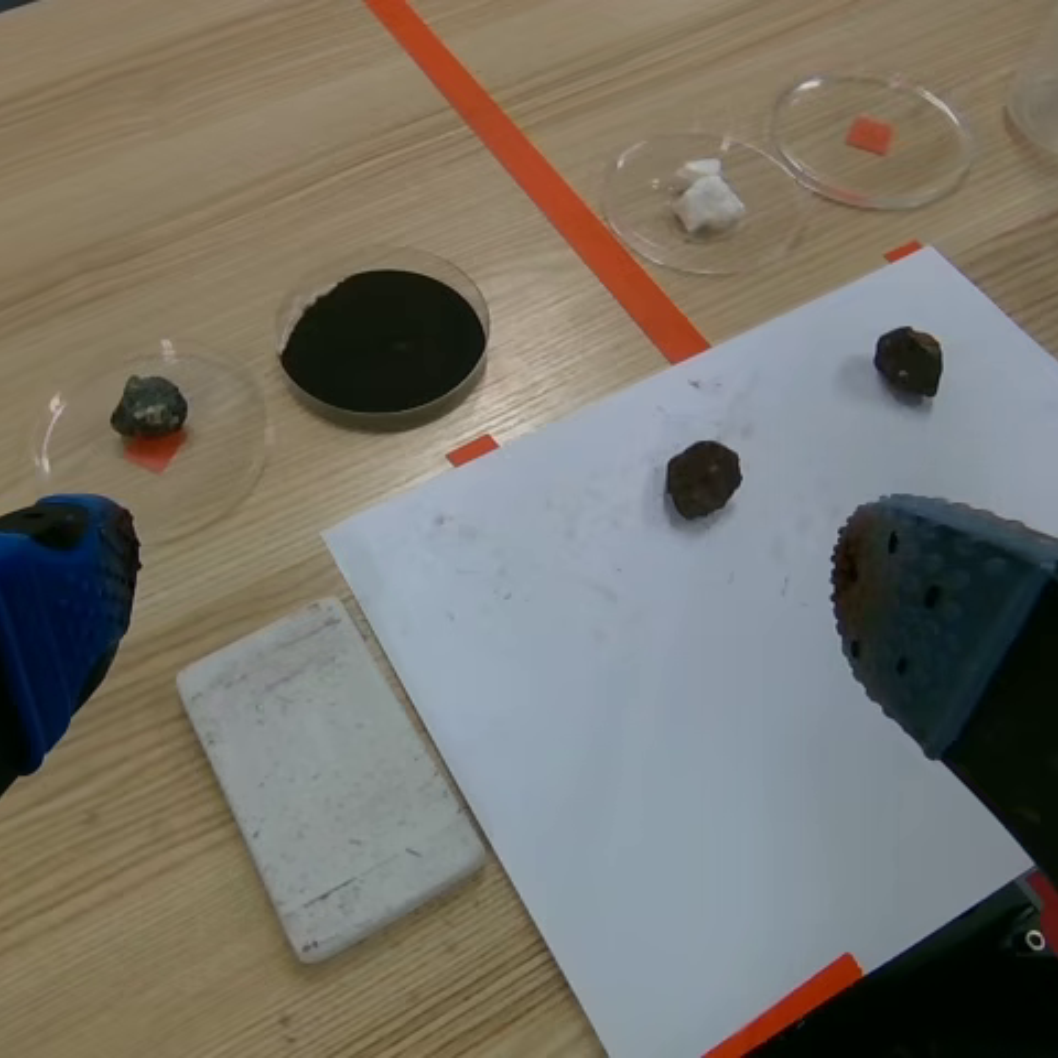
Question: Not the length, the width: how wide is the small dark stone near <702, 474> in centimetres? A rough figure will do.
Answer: 3 cm

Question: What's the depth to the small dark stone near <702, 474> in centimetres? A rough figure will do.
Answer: 31 cm

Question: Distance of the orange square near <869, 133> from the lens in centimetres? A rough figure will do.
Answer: 41 cm

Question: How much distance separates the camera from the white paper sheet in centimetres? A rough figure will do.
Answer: 27 cm

